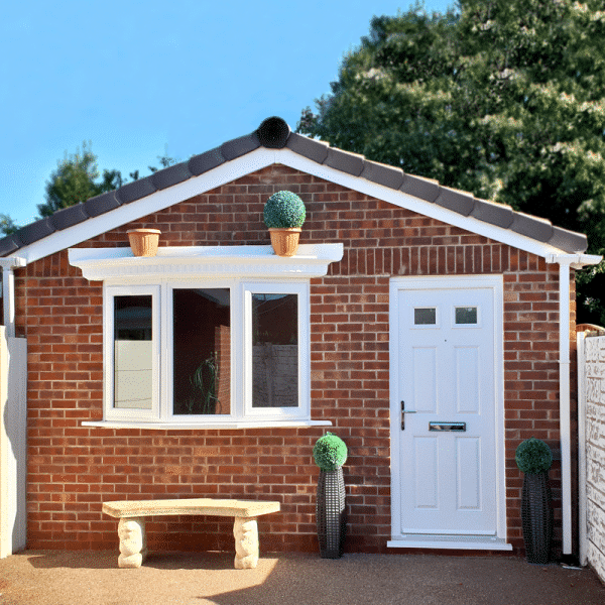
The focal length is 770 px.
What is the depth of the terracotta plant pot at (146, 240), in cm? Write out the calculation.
Opposite edges: (126, 232), (160, 232)
True span ≈ 29.4 cm
Span in pixels = 160 - 126 = 34 px
Depth = focal length · true span / span in pixels = 770 · 29.4 / 34 = 665.8 cm
